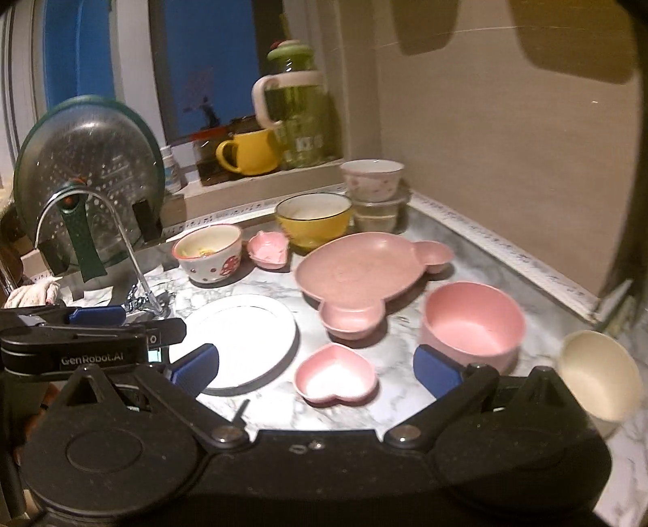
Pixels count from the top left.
Input: What's farther from the viewpoint: the spot at (134,86) or the spot at (543,239)?
Output: Between the spot at (543,239) and the spot at (134,86), the one that lies farther from the camera is the spot at (134,86).
Input: camera distance: the spot at (506,314) less than the spot at (82,115)?
Output: Yes
Input: From where this photo was taken, how far away is the spot at (414,57)?
Output: The camera sees the spot at (414,57) at a depth of 0.382 meters.
Input: How distant is the spot at (110,151) from the spot at (375,236)?
Output: Measured point to point, the spot at (375,236) and the spot at (110,151) are 0.478 meters apart.
Input: Could you work out the distance between the spot at (82,115) and the spot at (543,239)?
Output: The real-world distance between the spot at (82,115) and the spot at (543,239) is approximately 0.697 meters.
Input: Tell me how far into the scene the spot at (110,151) sits, measured from the camera.
Output: In this image, the depth of the spot at (110,151) is roughly 0.389 meters.
Input: Need depth of the spot at (375,236) from the camera.
Output: Looking through the camera, the spot at (375,236) is about 0.485 meters away.
